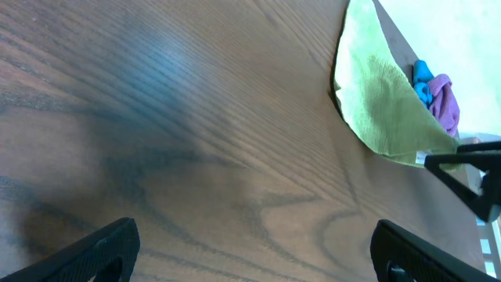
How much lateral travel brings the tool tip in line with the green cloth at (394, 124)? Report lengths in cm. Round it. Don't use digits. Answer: right by twenty-one centimetres
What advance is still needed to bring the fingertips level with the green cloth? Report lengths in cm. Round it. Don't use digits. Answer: twenty-eight centimetres
